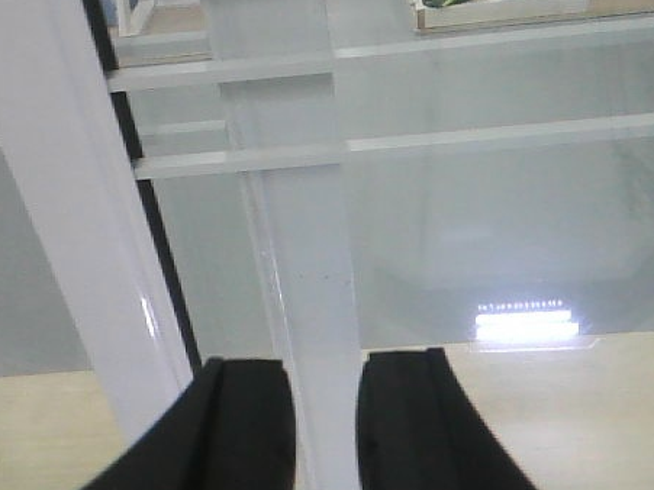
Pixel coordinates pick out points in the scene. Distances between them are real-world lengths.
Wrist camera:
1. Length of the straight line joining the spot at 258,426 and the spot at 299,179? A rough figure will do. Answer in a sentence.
A string stretched from the spot at 258,426 to the spot at 299,179 would measure 393 millimetres.
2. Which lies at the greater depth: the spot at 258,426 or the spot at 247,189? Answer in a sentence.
Of the spot at 258,426 and the spot at 247,189, the one with the larger depth is the spot at 247,189.
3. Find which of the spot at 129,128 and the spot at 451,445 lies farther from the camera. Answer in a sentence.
Between the spot at 129,128 and the spot at 451,445, the more distant from the lens is the spot at 129,128.
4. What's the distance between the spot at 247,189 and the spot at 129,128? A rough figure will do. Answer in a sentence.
The Euclidean distance from the spot at 247,189 to the spot at 129,128 measures 87 millimetres.
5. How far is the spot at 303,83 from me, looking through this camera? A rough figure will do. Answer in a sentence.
Relative to the camera, the spot at 303,83 sits at a depth of 442 millimetres.
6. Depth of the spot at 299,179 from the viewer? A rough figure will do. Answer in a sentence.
From the viewpoint of this photo, the spot at 299,179 is 486 millimetres away.
